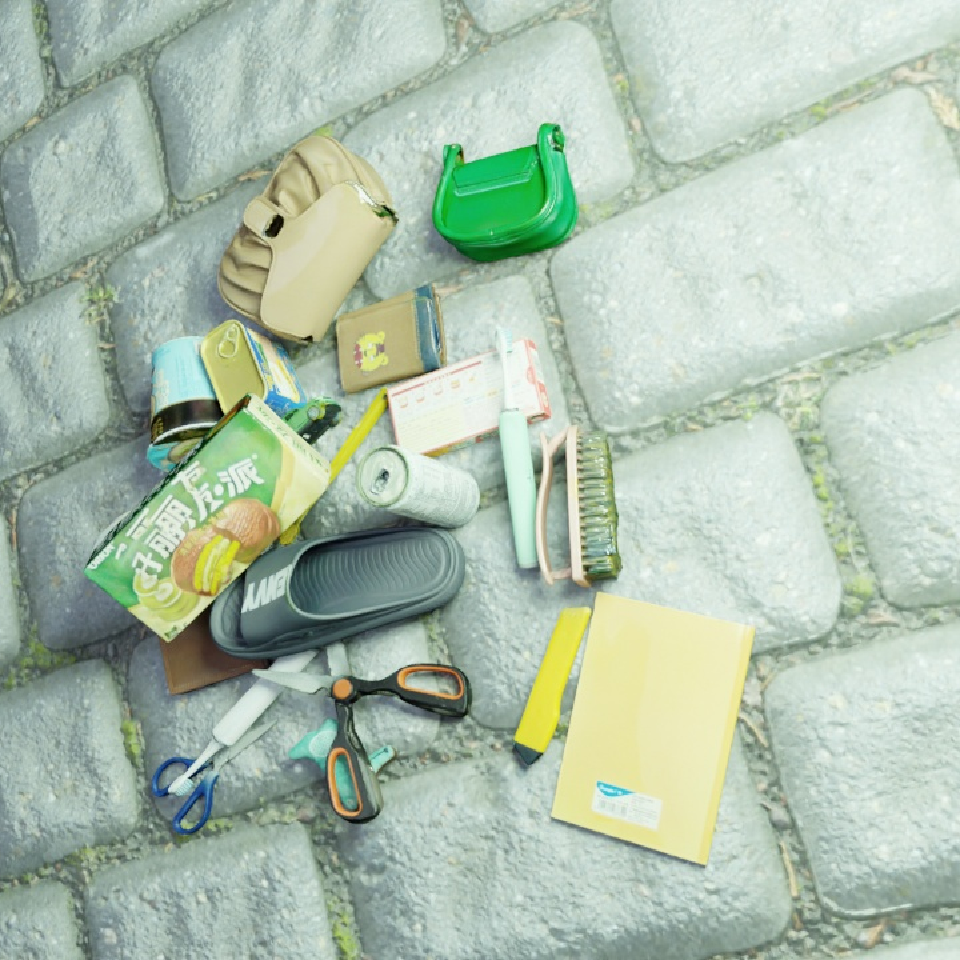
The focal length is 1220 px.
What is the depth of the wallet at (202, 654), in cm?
128.5
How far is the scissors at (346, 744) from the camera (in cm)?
117.7
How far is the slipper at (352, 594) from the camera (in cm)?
117.6
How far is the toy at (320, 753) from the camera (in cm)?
119.1
